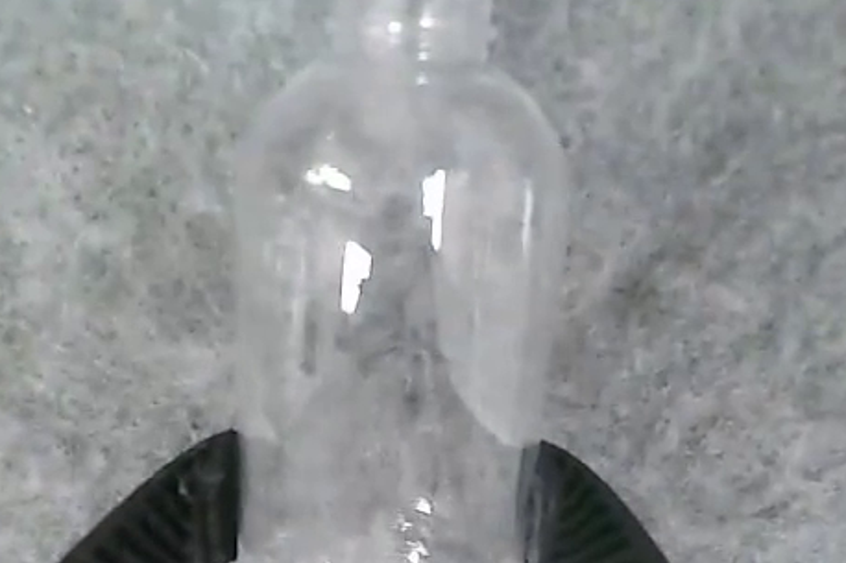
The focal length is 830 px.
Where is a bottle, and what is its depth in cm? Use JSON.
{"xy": [399, 202], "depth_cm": 11.1}
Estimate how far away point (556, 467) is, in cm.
12.0
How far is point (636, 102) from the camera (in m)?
0.115
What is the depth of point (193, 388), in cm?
13.1
